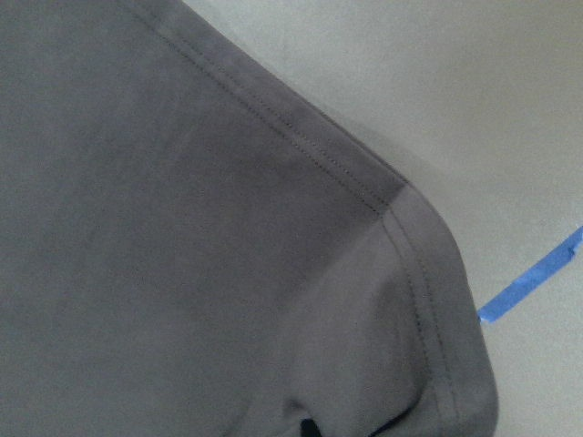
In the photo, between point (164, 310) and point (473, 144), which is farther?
point (164, 310)

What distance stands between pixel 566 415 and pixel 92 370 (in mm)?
265

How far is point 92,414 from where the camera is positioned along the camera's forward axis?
0.252 meters

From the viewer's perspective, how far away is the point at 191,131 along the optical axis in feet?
0.758

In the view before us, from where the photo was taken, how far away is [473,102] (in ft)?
0.689

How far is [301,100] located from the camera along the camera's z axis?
219 millimetres

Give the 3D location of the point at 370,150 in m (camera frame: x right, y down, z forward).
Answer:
(0.040, -0.034, 0.218)

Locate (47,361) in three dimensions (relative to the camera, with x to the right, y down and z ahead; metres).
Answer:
(-0.146, 0.087, 0.251)

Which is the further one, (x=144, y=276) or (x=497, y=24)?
(x=144, y=276)

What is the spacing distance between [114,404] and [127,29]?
21.5cm

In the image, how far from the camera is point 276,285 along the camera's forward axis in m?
0.230

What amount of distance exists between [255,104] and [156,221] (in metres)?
0.086

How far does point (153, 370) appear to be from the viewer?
242 mm

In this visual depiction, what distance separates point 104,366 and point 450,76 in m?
0.249

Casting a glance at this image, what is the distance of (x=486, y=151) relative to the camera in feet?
0.695

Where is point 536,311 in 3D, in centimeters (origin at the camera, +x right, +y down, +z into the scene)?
(12.6, 4.9, 21.8)

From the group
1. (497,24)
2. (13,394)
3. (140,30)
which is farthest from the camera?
(13,394)

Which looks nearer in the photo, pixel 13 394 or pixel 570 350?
pixel 570 350

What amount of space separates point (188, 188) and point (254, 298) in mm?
71

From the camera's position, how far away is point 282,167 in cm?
22.4

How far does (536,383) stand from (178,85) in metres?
0.250

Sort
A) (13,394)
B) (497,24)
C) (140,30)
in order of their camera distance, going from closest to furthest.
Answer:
(497,24), (140,30), (13,394)

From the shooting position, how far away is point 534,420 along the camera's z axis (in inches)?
8.84
